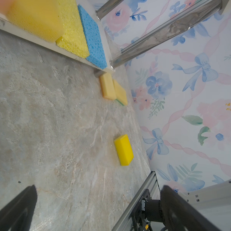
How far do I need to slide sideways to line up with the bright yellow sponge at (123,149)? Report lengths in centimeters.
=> 8.9 cm right.
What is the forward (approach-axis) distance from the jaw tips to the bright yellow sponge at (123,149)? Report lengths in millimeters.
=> Close to 276 mm.
